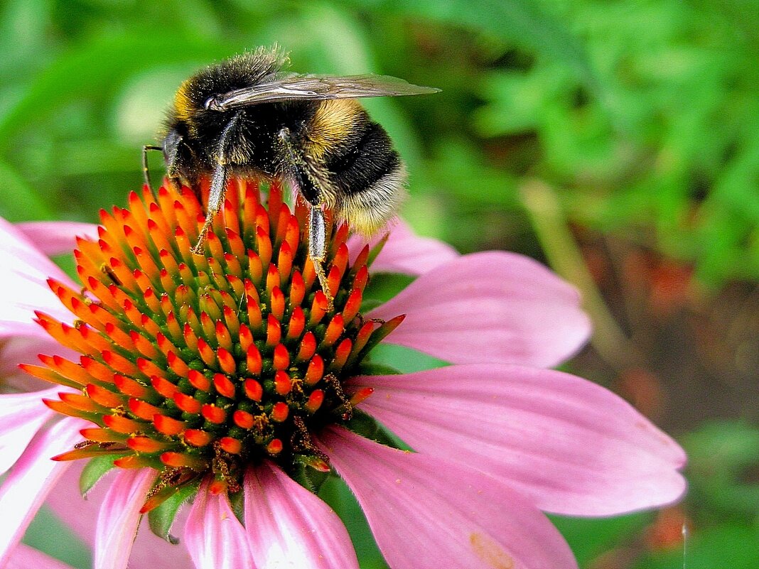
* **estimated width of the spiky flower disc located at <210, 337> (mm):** 31
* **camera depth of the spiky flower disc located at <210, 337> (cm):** 9.4
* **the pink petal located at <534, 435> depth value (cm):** 9.1
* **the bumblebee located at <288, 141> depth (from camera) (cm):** 9.4
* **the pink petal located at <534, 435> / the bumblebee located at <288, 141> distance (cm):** 3.2
